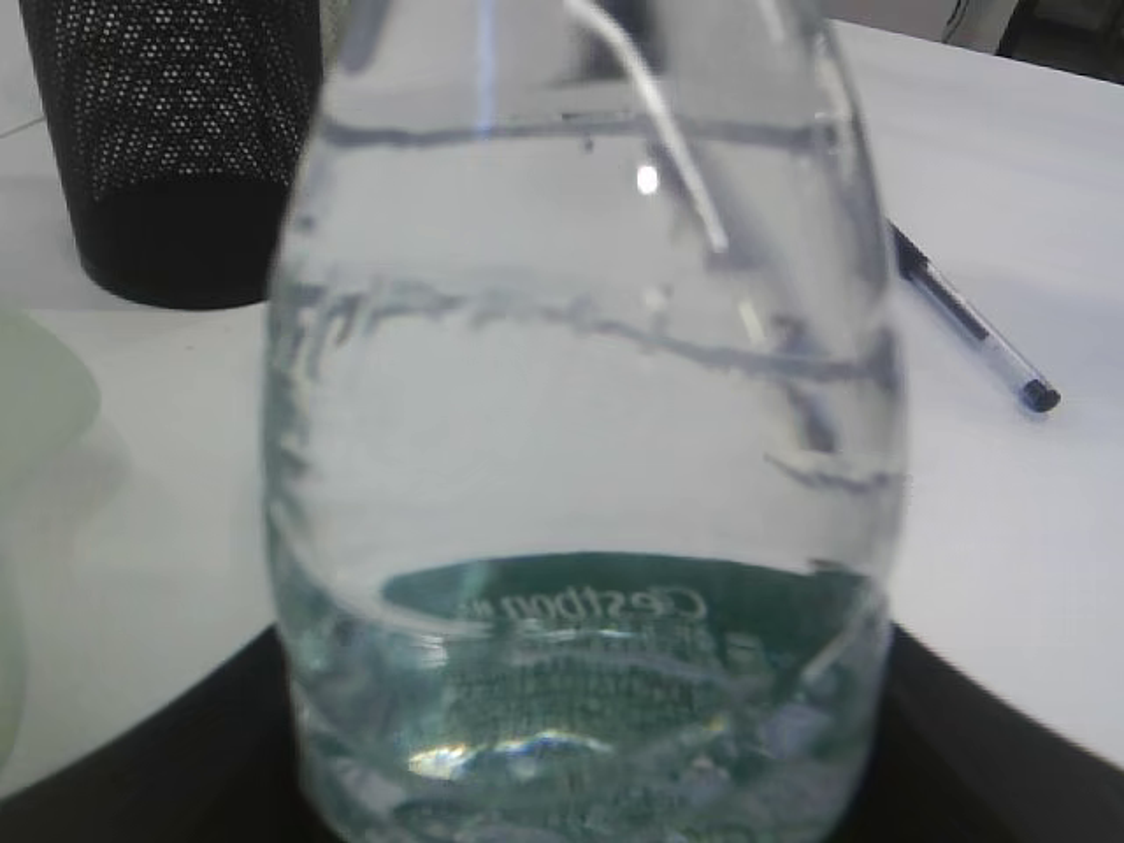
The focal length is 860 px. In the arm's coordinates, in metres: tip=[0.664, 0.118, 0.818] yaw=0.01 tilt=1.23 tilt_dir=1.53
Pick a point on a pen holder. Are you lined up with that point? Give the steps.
Pen holder: at (178, 104)
Where the gripper would land if lowered vertically: (527, 816)
Error right in the image ≈ -0.105 m
Error up in the image ≈ 0.150 m
Image right, in the arm's axes = (cos(yaw), sin(yaw)) = (cos(0.01), sin(0.01)) = (1.000, 0.010)
Image up, in the arm's axes = (-sin(yaw), cos(yaw)) = (-0.010, 1.000)
Move = error right × image right + error up × image up = -0.105 × (1.000, 0.010) + 0.150 × (-0.010, 1.000) = (-0.106, 0.149) m
Goal = tip + move = (0.664, 0.118) + (-0.106, 0.149) = (0.558, 0.267) m
Length of the move = √((-0.106)² + 0.149²) = 0.183 m
Lined up (within 0.02 m)? 0.183 ≥ 0.02, so no
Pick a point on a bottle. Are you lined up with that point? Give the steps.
Bottle: at (583, 378)
Where the gripper would land if lowered vertically: (527, 816)
Error right in the image ≈ 0.012 m
Error up in the image ≈ 0.127 m
Image right, in the arm's axes = (cos(yaw), sin(yaw)) = (cos(0.01), sin(0.01)) = (1.000, 0.010)
Image up, in the arm's axes = (-sin(yaw), cos(yaw)) = (-0.010, 1.000)
Move = error right × image right + error up × image up = 0.012 × (1.000, 0.010) + 0.127 × (-0.010, 1.000) = (0.011, 0.127) m
Goal = tip + move = (0.664, 0.118) + (0.011, 0.127) = (0.675, 0.245) m
Length of the move = √(0.011² + 0.127²) = 0.127 m
Lined up (within 0.02 m)? 0.127 ≥ 0.02, so no
